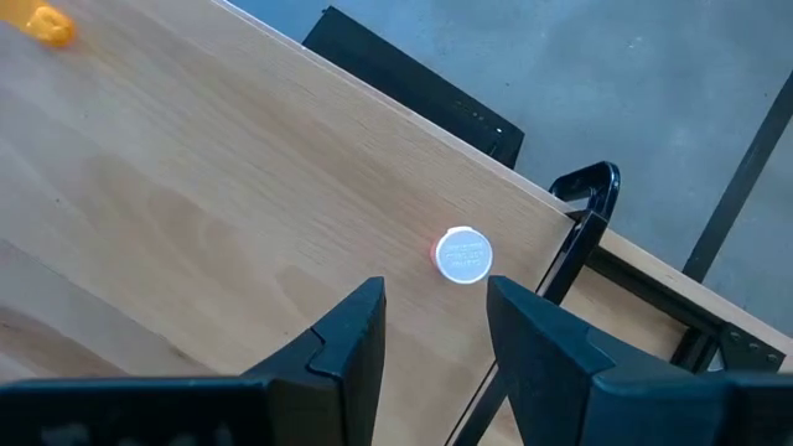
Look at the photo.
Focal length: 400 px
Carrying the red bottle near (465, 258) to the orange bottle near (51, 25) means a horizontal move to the left in the frame.
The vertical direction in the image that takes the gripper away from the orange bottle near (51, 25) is down.
